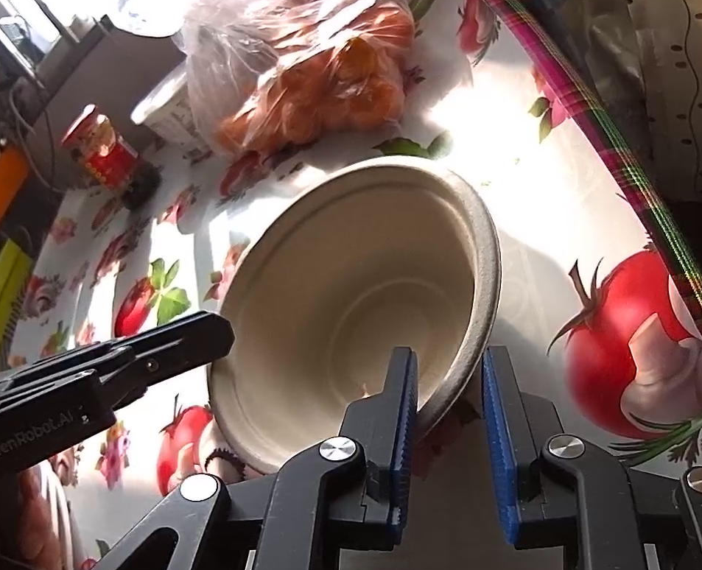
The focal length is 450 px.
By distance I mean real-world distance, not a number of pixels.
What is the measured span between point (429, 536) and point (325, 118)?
0.282m

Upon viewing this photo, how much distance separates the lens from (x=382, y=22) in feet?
0.936

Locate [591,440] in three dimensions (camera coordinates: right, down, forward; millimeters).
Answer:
(78, 55, 131)

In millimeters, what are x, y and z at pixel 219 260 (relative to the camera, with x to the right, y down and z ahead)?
(-100, -17, 333)

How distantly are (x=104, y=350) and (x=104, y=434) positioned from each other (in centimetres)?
16.9

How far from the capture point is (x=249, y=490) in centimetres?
8.0

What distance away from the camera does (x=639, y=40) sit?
25.9 centimetres

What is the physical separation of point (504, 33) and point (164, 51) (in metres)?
0.555

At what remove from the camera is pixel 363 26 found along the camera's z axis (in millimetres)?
282

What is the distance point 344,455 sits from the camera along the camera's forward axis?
0.268 feet

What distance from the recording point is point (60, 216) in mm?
665

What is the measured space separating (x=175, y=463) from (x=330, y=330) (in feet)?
0.453

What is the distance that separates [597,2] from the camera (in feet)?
1.401

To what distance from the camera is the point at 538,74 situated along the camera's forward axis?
0.653 feet

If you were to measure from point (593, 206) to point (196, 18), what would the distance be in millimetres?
251

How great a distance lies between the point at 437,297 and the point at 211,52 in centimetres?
30.1

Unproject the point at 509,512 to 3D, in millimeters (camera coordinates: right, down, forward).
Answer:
(26, 42, 71)

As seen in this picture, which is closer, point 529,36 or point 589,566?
point 589,566

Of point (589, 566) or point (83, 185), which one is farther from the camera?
point (83, 185)

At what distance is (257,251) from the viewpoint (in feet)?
0.686

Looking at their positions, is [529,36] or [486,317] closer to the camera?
[486,317]

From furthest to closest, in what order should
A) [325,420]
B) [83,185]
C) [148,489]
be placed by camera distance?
[83,185], [148,489], [325,420]

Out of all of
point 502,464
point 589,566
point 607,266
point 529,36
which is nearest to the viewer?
point 589,566
